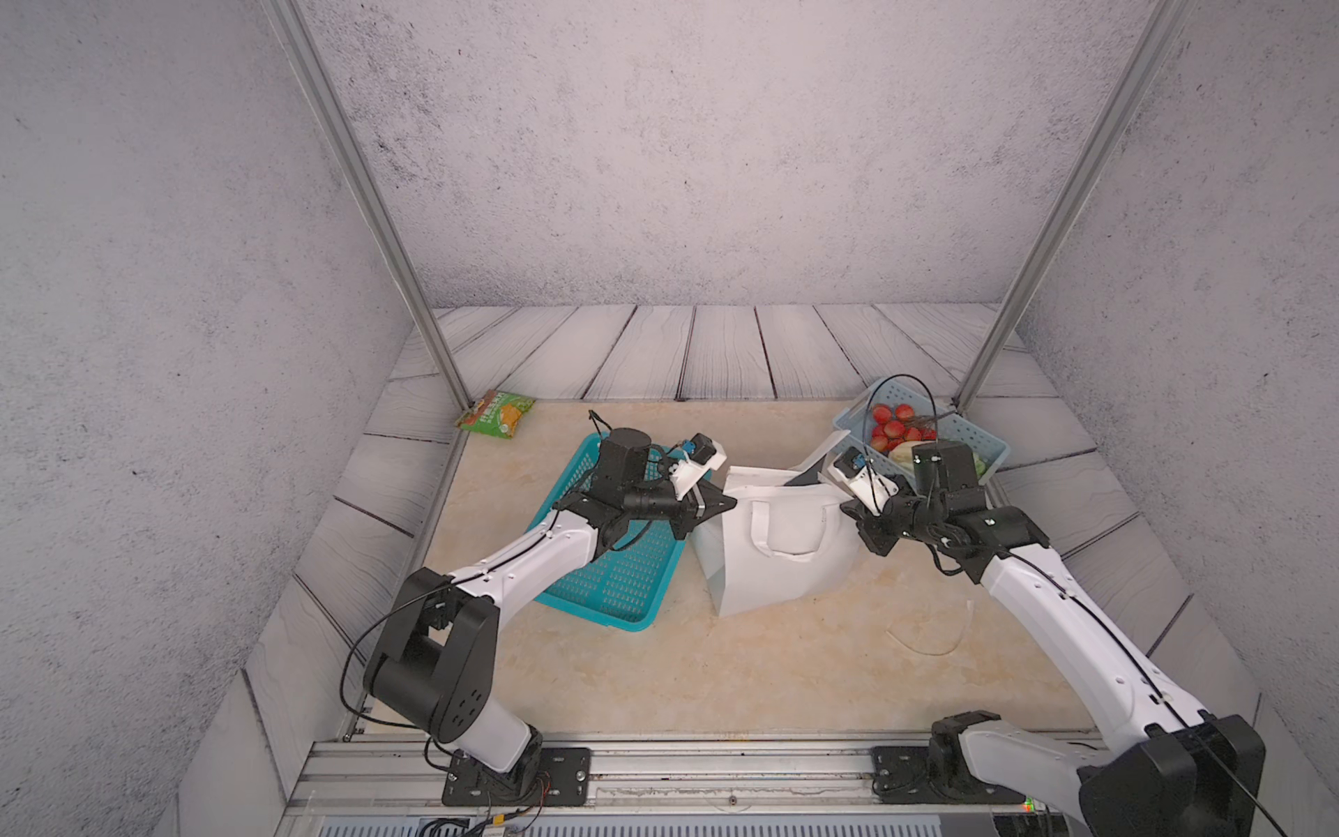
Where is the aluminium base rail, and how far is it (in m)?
(751, 772), 0.761 m
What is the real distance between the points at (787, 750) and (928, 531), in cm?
40.1
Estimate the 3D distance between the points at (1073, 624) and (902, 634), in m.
0.444
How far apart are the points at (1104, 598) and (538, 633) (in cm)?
93.9
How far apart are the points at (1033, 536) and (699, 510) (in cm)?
38.0
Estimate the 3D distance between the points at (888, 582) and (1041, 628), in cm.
46.1
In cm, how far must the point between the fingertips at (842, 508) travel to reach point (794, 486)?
8.5
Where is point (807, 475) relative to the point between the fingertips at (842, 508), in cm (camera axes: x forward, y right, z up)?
-3.3, -6.1, 5.2
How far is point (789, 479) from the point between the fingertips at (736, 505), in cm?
8.9
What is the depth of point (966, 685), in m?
0.831
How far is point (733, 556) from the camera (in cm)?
81.7
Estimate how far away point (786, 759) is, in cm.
76.5
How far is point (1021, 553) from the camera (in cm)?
52.3
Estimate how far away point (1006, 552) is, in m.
0.523
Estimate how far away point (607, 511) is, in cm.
65.7
